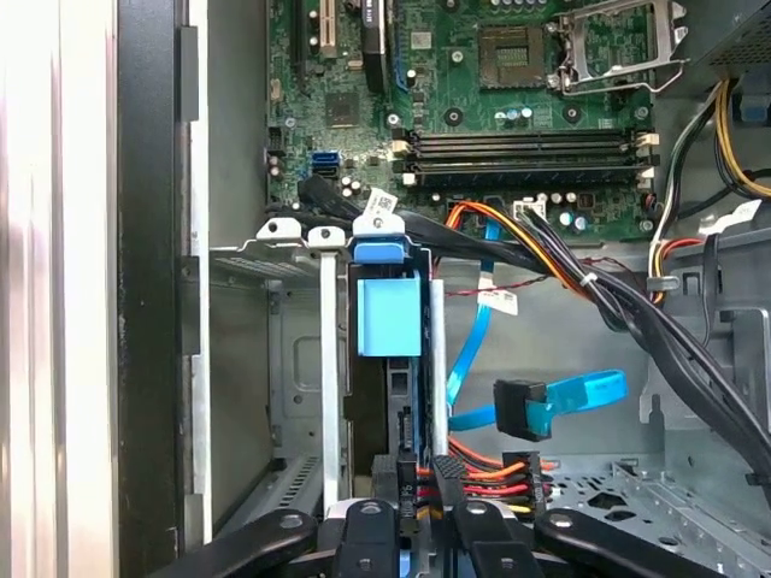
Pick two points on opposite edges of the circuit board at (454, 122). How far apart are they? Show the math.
True size ~ 24.1 cm
Endpoints: (269, 122), (649, 122)
Size in pixels = 649 - 269 = 380 px
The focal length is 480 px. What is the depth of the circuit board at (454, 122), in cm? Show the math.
Distance = focal length * true size / size in pixels = 480 * 24.1 / 380 = 30.4 cm
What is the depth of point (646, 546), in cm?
9.8
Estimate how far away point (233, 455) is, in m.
0.23
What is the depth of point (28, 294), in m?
0.33
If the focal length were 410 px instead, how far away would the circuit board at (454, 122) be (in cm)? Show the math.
Distance = focal length * true size / size in pixels = 410 * 24.1 / 380 = 26.0 cm
